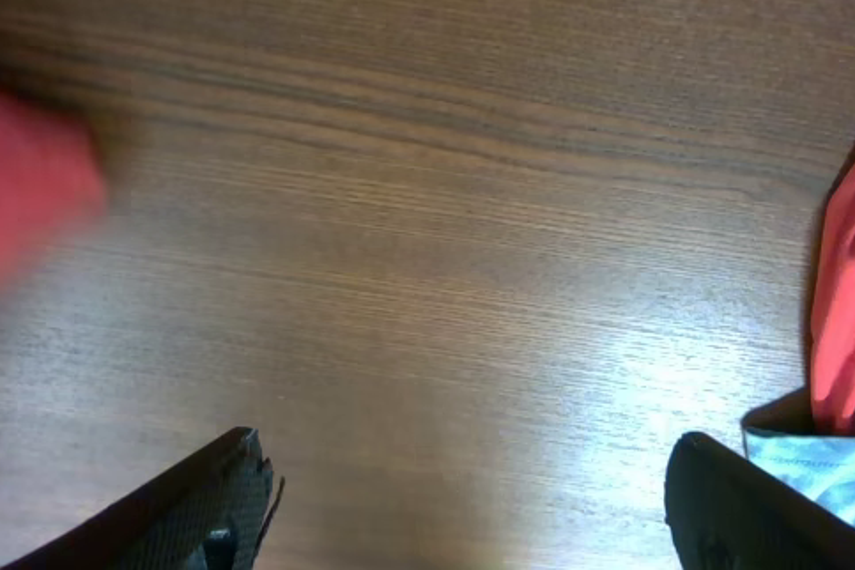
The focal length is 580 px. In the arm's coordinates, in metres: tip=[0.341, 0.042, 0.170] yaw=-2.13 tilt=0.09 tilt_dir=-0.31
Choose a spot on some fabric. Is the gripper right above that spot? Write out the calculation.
Fabric: pixel (0, 170)
Spot straight below the gripper: (476, 196)
Gap right in the picture ≈ -0.220 m
Gap up in the picture ≈ 0.011 m
Picture right, in the arm's axes = (cos(yaw), sin(yaw)) = (cos(-2.13), sin(-2.13)) = (-0.531, -0.848)
Picture up, in the arm's axes = (-sin(yaw), cos(yaw)) = (0.848, -0.531)
Move = gap right × picture right + gap up × picture up = -0.220 × (-0.531, -0.848) + 0.011 × (0.848, -0.531) = (0.126, 0.181) m
New position = tip + move = (0.341, 0.042) + (0.126, 0.181) = (0.467, 0.223) m
Distance to move = √(0.126² + 0.181²) = 0.221 m
Lined up (within 0.02 m)? 0.221 ≥ 0.02, so no
